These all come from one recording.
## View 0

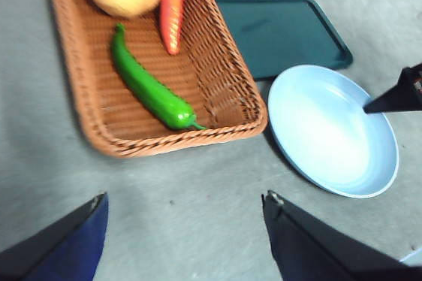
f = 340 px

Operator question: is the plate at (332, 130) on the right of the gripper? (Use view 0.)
Yes
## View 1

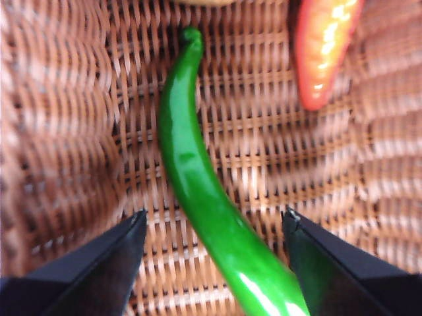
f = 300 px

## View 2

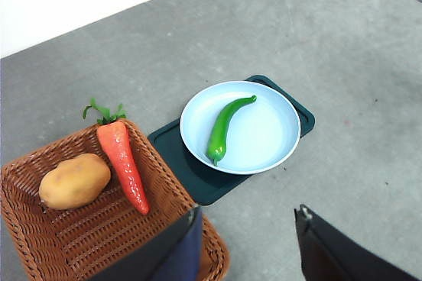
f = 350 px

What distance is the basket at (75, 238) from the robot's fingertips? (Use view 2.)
41.3 cm
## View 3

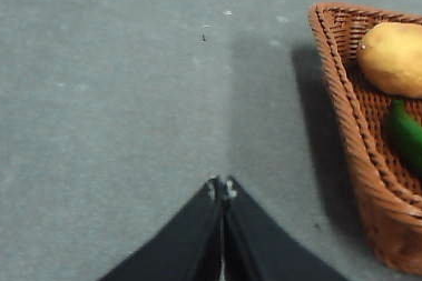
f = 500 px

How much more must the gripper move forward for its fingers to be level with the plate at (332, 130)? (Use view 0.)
33.7 cm
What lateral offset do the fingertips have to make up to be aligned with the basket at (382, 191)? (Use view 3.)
7.9 cm to the right
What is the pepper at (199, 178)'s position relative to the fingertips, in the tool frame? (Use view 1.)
0.7 cm to the left / 1.7 cm up / 0.5 cm forward
